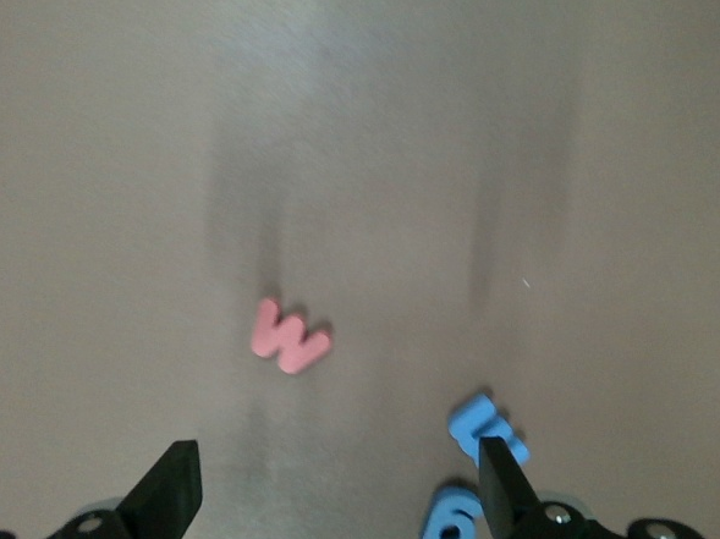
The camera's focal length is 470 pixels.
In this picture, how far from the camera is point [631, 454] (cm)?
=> 22.7
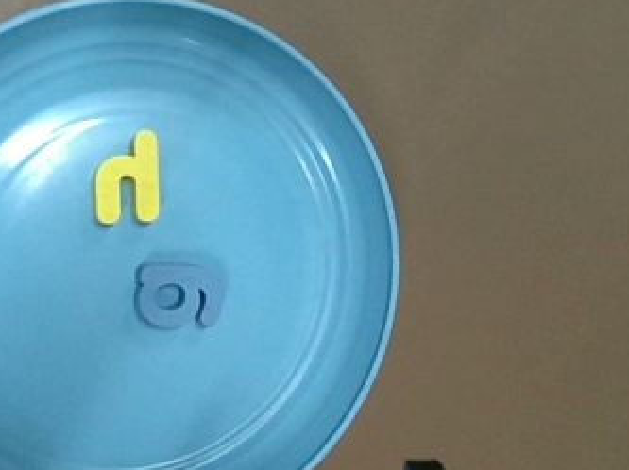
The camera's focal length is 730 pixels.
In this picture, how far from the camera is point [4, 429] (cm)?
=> 25.3
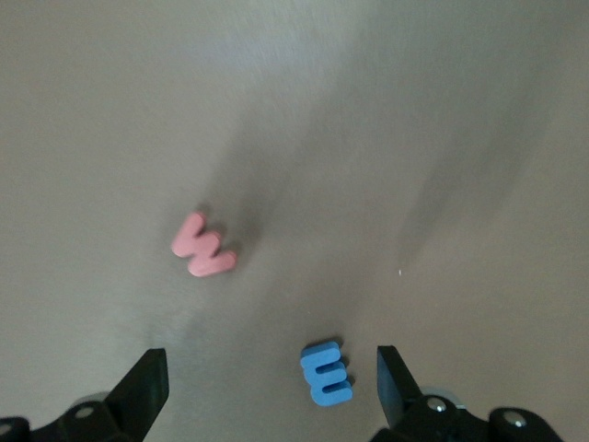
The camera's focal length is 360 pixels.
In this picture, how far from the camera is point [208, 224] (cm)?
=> 19.6
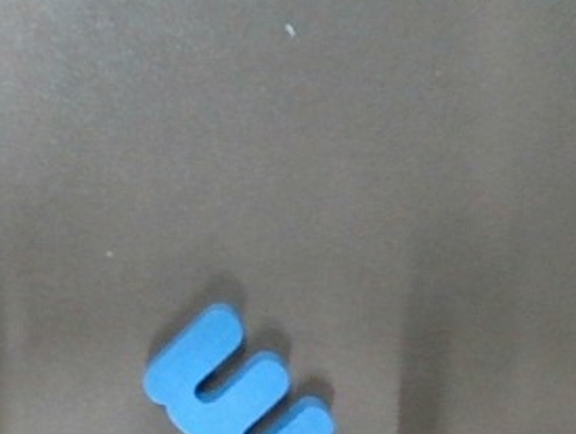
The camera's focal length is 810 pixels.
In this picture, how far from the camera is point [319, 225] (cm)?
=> 16.8
